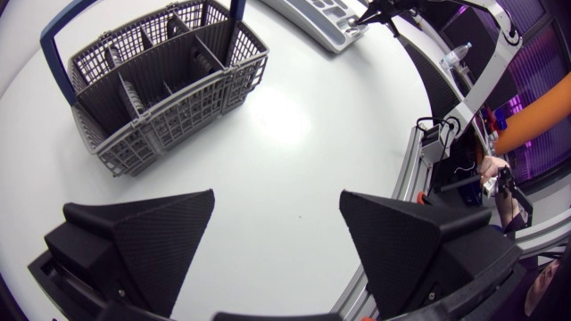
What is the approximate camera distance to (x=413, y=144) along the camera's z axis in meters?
0.415

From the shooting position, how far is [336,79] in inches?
16.41

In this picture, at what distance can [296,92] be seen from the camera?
36.3 centimetres

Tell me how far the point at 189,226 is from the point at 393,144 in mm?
459

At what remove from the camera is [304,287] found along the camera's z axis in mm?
246

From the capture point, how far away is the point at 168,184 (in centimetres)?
23.7

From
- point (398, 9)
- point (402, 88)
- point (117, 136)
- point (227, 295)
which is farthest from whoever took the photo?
point (402, 88)

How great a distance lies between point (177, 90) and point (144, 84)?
0.061m

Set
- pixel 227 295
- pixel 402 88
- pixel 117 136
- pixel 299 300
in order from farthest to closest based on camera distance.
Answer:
pixel 402 88, pixel 299 300, pixel 227 295, pixel 117 136

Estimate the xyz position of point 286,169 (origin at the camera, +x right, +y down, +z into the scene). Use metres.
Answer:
(0.015, 0.037, 0.303)

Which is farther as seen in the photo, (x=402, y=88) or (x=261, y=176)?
(x=402, y=88)

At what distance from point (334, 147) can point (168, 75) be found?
287 millimetres

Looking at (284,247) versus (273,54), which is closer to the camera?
(284,247)

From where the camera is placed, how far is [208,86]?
191 millimetres

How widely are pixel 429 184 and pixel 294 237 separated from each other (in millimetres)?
353

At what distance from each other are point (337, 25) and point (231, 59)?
382 millimetres

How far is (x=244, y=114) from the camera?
311 millimetres

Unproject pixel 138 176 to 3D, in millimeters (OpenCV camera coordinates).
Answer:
(-186, 42, 224)

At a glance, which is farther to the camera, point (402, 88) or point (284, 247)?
point (402, 88)

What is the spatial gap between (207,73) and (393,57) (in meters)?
0.674

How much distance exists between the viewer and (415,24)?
1.015m

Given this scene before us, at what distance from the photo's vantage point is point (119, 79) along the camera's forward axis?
0.157 metres

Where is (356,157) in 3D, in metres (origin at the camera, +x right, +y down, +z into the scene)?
(0.149, 0.022, 0.360)
